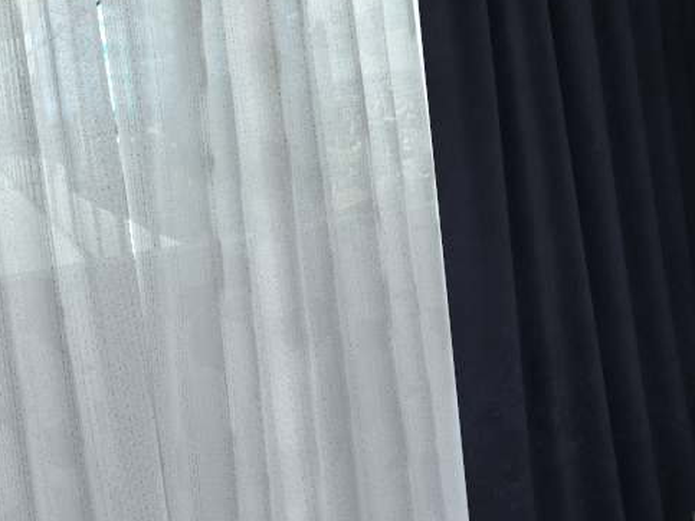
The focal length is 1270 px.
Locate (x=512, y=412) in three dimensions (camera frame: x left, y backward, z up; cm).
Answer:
(-46, -351, -41)

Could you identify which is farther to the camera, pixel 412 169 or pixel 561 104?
pixel 561 104

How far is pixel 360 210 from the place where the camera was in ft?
10.5

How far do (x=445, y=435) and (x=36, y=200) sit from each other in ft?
4.43

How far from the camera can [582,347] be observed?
3.69m

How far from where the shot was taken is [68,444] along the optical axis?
2.71 metres

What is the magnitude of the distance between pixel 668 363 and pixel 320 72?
152 centimetres

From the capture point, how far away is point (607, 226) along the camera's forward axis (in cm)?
375

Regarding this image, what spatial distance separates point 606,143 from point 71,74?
5.53ft

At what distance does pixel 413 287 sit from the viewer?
3337 mm

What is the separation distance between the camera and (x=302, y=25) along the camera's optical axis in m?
3.11

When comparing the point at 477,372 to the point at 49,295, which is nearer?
the point at 49,295

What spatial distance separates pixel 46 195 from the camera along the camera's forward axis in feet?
8.74

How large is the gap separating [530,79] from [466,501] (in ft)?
3.91

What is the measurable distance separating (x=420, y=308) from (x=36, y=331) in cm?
110

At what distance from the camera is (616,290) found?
378 cm

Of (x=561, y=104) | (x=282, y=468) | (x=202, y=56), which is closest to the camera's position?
(x=202, y=56)

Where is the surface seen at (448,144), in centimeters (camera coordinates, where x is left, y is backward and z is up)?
(-27, -340, 31)

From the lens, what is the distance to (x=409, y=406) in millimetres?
3371

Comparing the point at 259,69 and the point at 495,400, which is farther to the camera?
the point at 495,400

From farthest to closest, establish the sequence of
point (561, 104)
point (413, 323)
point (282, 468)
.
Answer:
1. point (561, 104)
2. point (413, 323)
3. point (282, 468)

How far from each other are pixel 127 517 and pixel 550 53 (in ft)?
5.70

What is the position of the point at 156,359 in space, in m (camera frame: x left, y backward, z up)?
(0.42, -2.86, -0.22)
